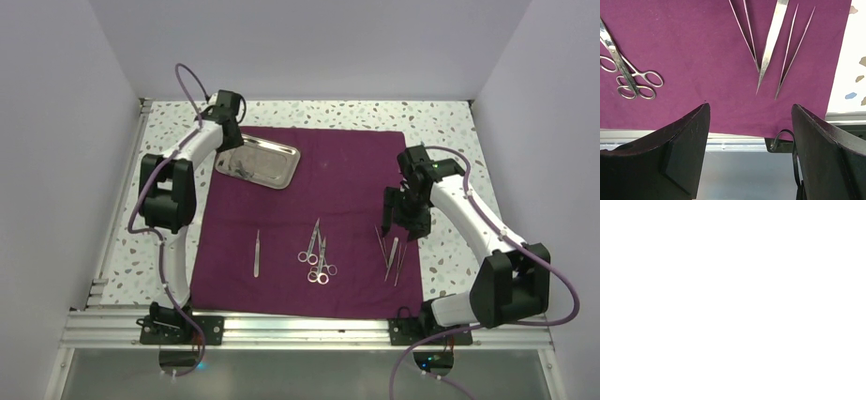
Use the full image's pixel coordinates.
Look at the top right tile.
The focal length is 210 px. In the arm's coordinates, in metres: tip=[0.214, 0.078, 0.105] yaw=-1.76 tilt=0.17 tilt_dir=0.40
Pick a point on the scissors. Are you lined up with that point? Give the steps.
Scissors: pixel (628, 72)
Where the gripper would land: (759, 39)
Offset right in the image ≈ -0.172 m
Offset up in the image ≈ -0.056 m
Image right, in the arm's axes = (cos(yaw), sin(yaw)) = (cos(-1.76), sin(-1.76)) = (-0.188, -0.982)
Image up, in the arm's axes = (-sin(yaw), cos(yaw)) = (0.982, -0.188)
Move = offset right * image right + offset up * image up = -0.172 * (-0.188, -0.982) + (-0.056) * (0.982, -0.188) = (-0.023, 0.179) m
Goal = tip + move = (0.214, 0.078) + (-0.023, 0.179) = (0.191, 0.257) m
Length of the move = sqrt((-0.023)^2 + 0.179^2) = 0.180 m
Lined up (within 0.02 m)? 0.180 >= 0.02, so no
